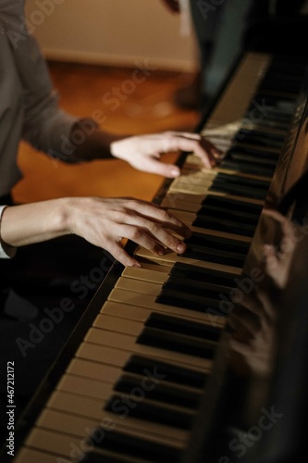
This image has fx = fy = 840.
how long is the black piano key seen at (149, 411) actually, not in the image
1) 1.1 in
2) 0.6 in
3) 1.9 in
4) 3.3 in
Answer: 4
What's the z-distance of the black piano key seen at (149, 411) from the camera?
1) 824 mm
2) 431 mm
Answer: 1
